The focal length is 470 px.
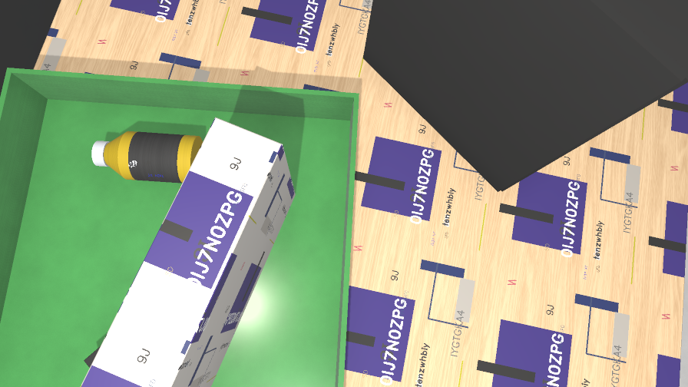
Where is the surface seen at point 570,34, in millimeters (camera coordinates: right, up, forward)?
(163, 115, 336)

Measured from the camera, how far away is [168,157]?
53.0cm

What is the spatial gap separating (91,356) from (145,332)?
0.654 feet

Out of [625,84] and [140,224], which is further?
[140,224]

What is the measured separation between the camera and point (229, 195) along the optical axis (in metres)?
0.380

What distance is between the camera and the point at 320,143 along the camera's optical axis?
0.602 metres

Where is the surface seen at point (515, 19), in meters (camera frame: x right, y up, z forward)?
(0.135, 0.137, 0.368)

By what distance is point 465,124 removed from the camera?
545 millimetres

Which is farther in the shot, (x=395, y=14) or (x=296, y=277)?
(x=296, y=277)

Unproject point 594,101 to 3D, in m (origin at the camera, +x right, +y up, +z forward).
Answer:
(0.195, 0.071, 0.364)

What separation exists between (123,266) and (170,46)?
0.964 ft

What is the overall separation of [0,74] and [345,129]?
791 millimetres

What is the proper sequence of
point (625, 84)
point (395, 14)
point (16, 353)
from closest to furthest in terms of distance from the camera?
point (625, 84)
point (395, 14)
point (16, 353)

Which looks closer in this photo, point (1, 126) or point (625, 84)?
point (625, 84)

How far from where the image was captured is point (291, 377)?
0.539m

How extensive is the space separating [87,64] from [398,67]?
406 mm

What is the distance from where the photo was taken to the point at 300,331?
0.550 meters

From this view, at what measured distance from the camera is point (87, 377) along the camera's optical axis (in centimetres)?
34.6

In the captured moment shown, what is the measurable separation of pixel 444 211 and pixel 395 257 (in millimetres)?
86

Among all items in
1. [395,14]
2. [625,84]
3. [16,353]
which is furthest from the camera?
[16,353]

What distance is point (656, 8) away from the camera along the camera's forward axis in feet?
1.004

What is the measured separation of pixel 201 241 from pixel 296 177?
0.765 feet

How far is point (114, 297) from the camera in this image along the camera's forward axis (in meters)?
0.549
